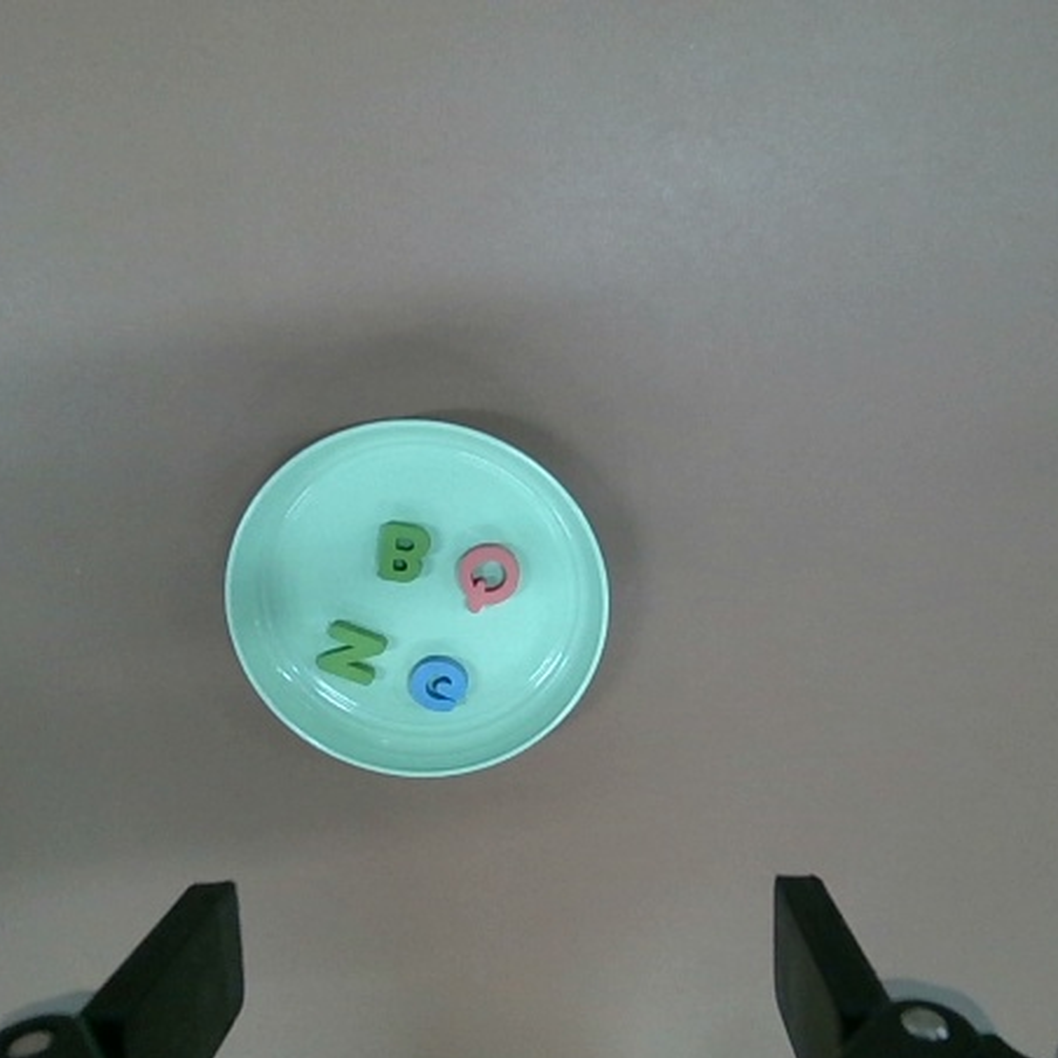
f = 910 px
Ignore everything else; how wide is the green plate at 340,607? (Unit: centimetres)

It measures about 19.6 centimetres.

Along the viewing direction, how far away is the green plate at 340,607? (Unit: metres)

Maybe 0.493 metres.

